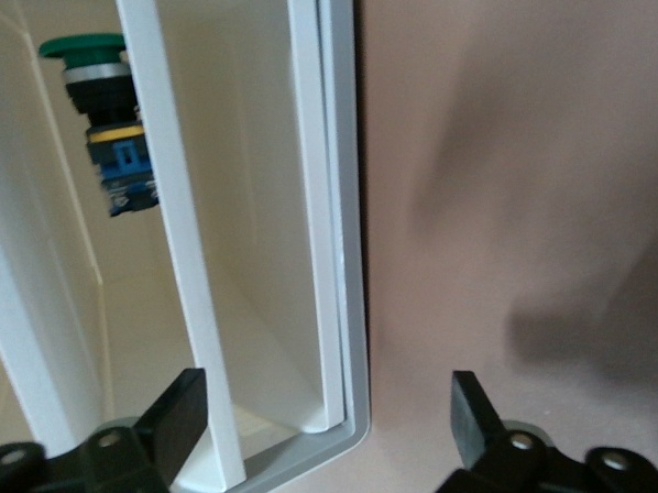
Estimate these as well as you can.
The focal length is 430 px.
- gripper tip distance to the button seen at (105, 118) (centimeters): 15
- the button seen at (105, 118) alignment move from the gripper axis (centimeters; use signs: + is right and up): (-10, 11)
